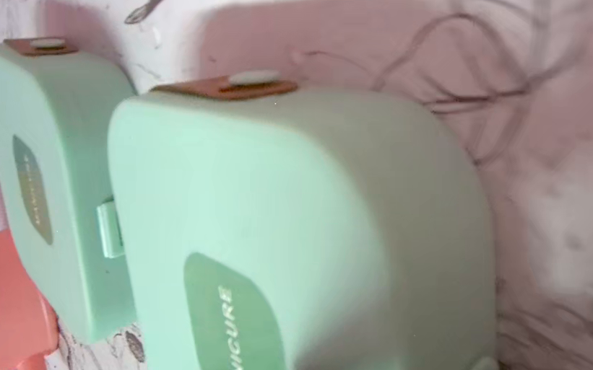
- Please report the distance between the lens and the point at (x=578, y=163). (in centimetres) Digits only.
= 7.0
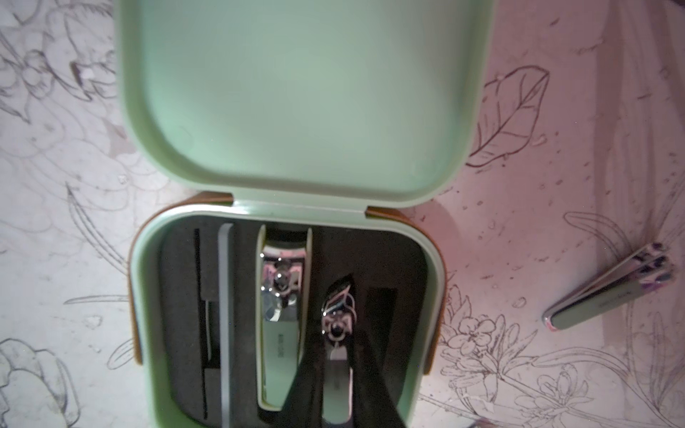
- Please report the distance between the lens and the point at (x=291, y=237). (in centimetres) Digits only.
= 8.3
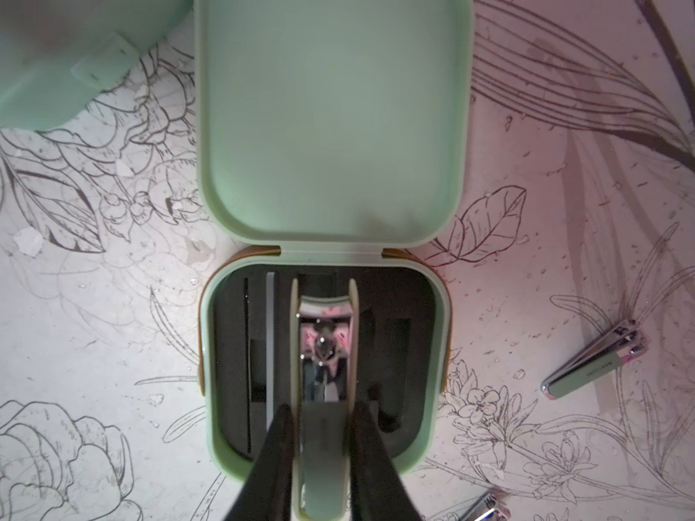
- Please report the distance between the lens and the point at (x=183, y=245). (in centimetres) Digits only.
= 12.7
